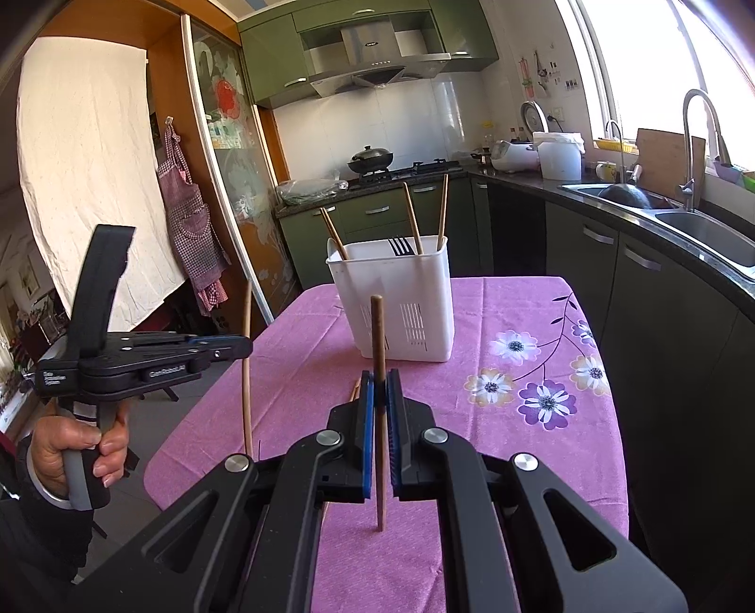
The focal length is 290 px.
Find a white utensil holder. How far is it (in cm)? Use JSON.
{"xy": [413, 286], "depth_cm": 32.4}
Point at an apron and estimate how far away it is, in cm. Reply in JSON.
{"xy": [200, 254], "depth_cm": 122.9}
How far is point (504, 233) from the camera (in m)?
1.368
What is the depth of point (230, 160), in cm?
128.0
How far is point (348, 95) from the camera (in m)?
1.798
